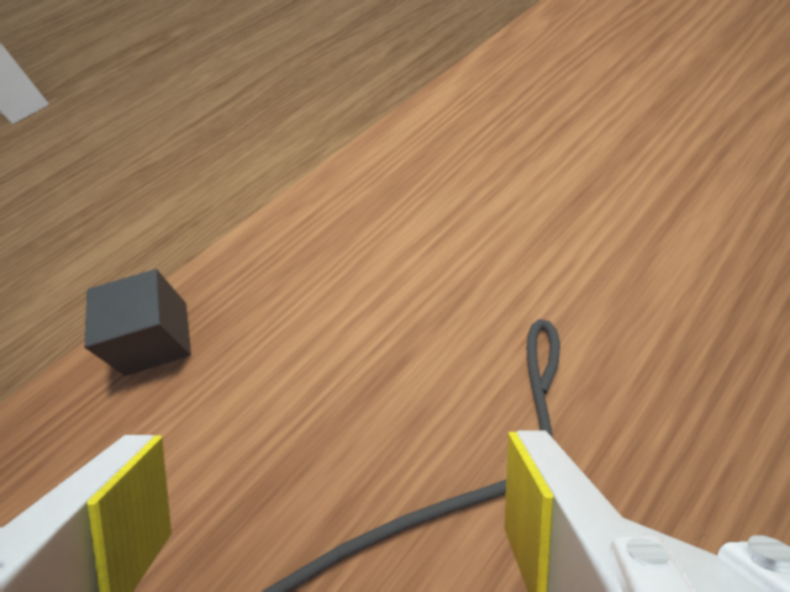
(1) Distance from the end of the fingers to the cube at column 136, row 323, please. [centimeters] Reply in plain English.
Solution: The cube at column 136, row 323 is located 19.9 cm from the end effector's fingertips.
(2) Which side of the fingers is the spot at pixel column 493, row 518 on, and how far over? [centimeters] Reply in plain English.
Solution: The left-right offset of the spot at pixel column 493, row 518 with respect to the end effector is 6.0 cm to the right.
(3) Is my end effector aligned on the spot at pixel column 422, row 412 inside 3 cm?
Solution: no
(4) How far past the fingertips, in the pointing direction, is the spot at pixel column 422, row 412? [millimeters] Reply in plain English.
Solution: Along where the gripper points, the separation between its tips and the spot at pixel column 422, row 412 is 148 mm.
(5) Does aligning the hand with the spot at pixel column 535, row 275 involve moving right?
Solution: yes
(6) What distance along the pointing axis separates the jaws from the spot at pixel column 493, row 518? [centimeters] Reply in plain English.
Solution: The approach depth from the fingertips to the spot at pixel column 493, row 518 is about 11.0 cm.
